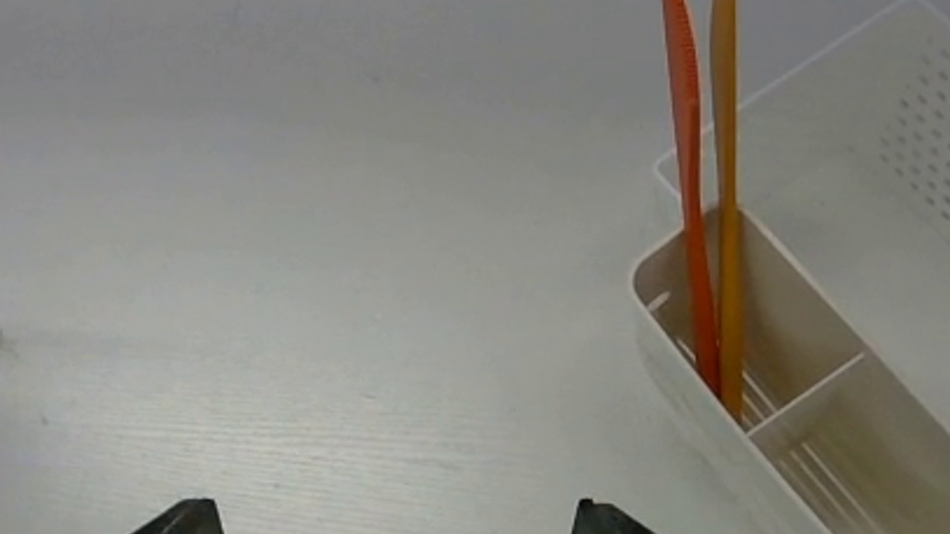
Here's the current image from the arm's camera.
- If the goal is to get the orange utensil near (675, 12) farther from the photo's vertical midline, should I tap its right or left side?
- Left
- Suppose the orange utensil near (675, 12) gets flicked horizontally so it crosses the whole picture before leaving. Does it go right or left?
- Left
